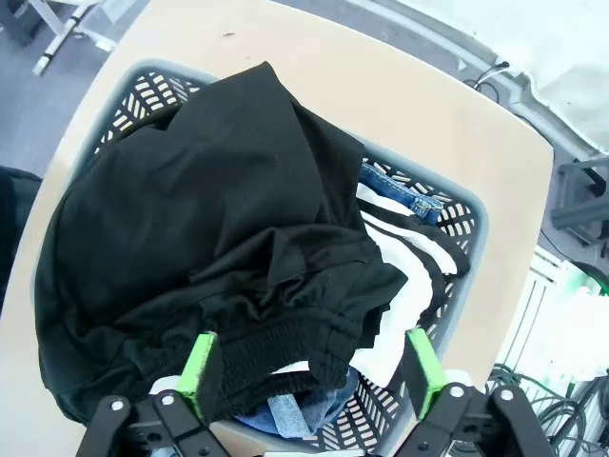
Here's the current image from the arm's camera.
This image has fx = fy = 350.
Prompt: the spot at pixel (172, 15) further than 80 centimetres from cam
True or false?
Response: False

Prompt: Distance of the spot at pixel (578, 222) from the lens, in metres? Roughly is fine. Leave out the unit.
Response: 1.16

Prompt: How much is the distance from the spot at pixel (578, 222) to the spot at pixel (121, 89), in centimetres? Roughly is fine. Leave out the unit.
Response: 164

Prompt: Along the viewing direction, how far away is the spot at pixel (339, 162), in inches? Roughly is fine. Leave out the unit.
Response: 9

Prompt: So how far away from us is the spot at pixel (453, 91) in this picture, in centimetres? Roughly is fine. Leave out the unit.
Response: 37

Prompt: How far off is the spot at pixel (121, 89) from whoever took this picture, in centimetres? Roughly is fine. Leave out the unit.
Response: 23

